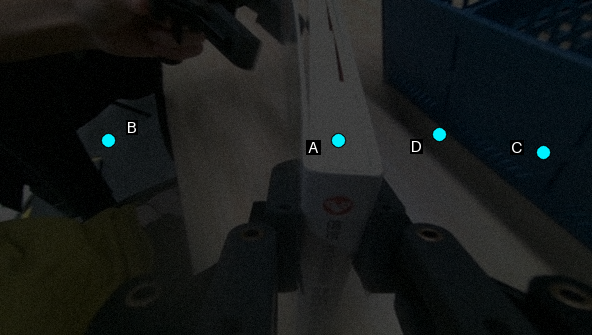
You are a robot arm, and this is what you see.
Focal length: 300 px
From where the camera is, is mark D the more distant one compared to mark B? No
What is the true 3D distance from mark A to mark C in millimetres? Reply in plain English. approx 145 millimeters
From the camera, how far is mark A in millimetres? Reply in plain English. It's about 73 millimeters away.
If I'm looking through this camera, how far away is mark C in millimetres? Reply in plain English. Roughly 156 millimeters.
